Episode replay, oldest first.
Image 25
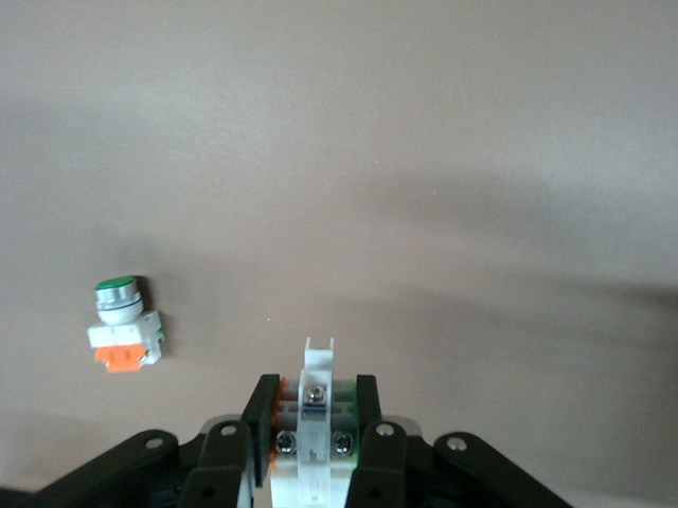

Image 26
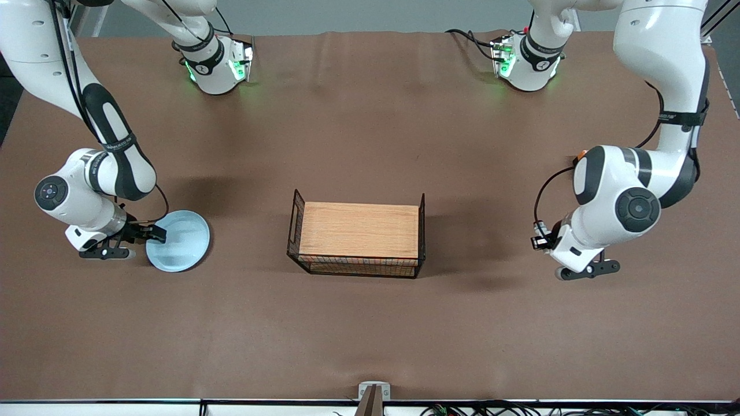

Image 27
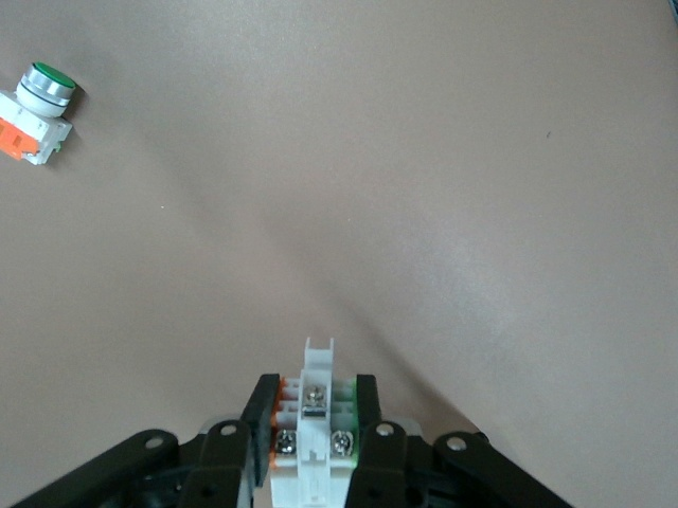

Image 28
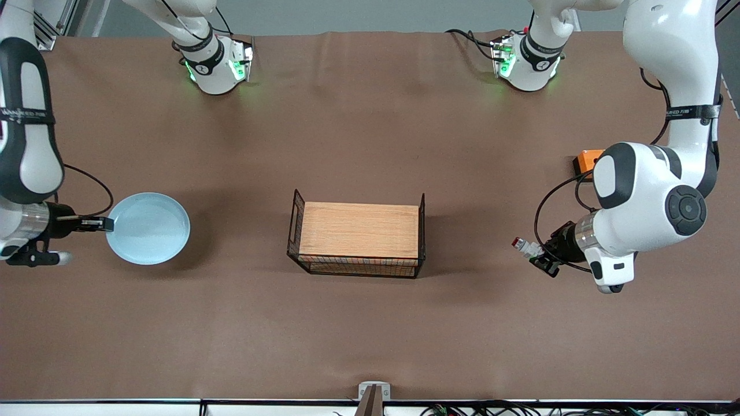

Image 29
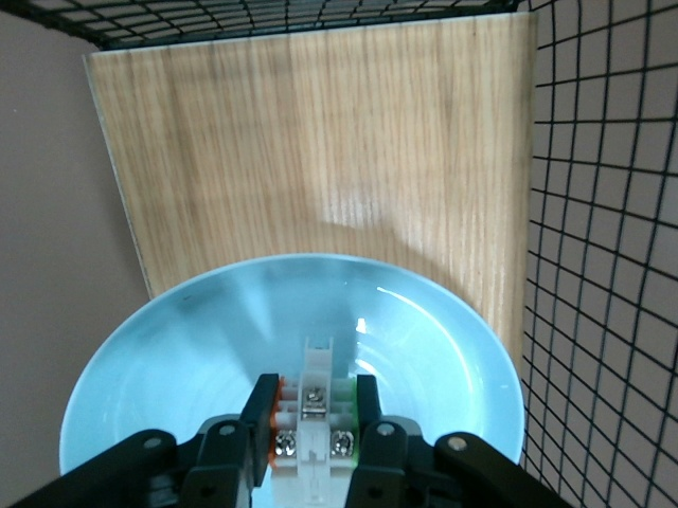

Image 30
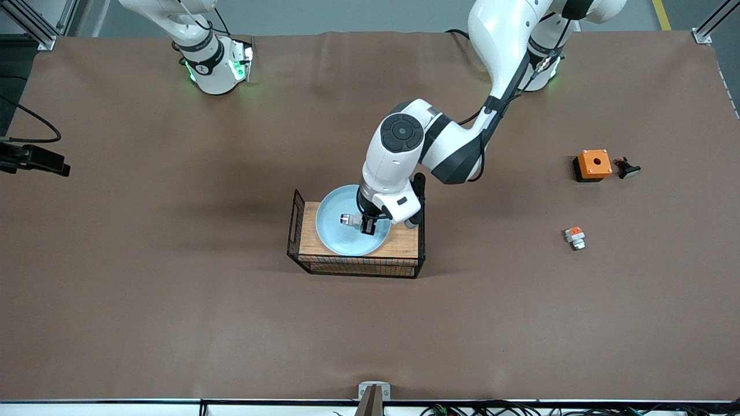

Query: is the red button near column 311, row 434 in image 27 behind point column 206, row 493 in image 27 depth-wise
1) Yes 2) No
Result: 1
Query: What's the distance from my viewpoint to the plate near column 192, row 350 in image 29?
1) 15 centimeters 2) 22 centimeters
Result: 1
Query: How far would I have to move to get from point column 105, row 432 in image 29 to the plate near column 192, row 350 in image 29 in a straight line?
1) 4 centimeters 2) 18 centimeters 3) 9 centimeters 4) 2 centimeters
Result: 1
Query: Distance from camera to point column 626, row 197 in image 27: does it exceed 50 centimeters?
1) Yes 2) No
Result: 2
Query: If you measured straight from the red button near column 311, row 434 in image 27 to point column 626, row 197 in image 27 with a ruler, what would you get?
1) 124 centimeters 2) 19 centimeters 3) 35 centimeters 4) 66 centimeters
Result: 3
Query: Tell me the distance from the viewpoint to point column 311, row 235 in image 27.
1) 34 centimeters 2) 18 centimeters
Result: 1
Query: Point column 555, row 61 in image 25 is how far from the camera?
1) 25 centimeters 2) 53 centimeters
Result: 1
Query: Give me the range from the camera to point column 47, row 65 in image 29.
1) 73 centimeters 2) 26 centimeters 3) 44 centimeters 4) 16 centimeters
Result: 2
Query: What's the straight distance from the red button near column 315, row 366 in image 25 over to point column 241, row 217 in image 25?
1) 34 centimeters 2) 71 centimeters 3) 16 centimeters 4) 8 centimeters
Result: 3
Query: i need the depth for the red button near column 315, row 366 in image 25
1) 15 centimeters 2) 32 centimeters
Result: 1
